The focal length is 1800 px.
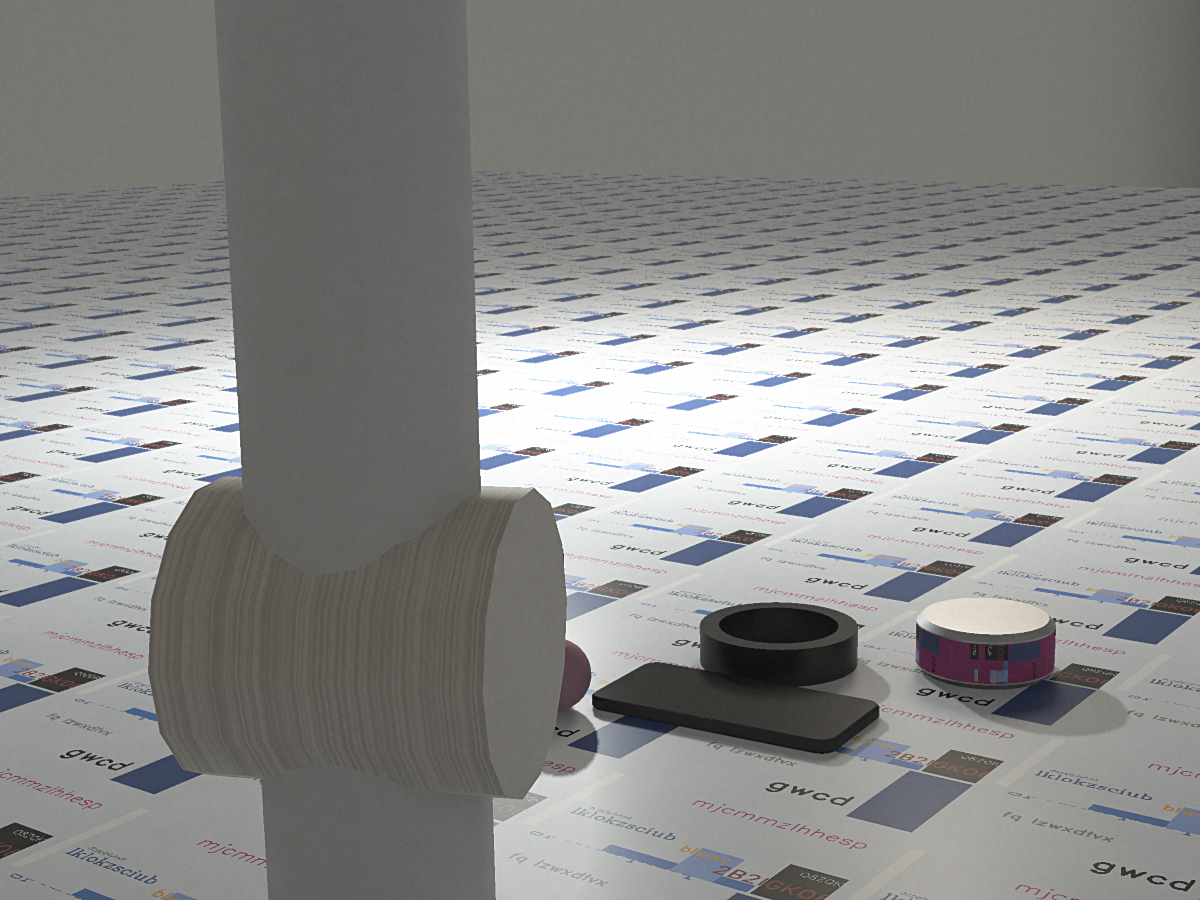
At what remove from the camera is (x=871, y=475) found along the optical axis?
166.7 centimetres

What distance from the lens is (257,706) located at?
60.7cm

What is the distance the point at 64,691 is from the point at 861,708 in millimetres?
489

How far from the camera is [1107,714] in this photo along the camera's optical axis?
104.6cm

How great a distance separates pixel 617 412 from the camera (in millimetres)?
1996

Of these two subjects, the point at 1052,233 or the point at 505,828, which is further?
the point at 1052,233

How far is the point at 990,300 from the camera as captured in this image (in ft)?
9.469

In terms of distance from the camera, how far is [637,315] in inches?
109.56

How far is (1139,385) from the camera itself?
2105 millimetres

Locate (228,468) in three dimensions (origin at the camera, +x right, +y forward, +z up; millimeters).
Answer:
(-360, 1745, -18)

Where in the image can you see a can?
(985, 643)

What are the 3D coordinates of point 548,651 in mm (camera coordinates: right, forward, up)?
(-19, 664, -74)

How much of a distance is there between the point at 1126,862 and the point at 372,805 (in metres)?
0.408

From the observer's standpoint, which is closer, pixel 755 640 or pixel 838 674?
pixel 838 674

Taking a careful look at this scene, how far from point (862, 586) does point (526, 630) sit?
0.713 meters

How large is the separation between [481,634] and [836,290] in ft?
8.287

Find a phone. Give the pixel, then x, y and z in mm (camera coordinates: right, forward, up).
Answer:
(738,707), at (80, 1044, -149)

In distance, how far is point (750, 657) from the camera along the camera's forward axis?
1102 millimetres
